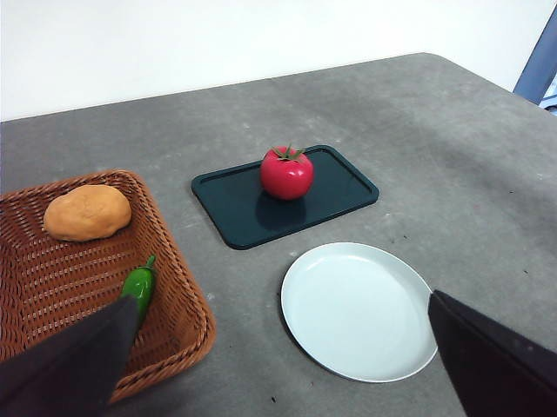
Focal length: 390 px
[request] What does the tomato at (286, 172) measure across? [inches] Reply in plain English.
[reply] About 3.1 inches across.
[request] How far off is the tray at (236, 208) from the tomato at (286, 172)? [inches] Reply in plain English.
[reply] About 3.6 inches, straight-line.
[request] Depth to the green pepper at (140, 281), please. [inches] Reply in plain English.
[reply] About 16.5 inches.
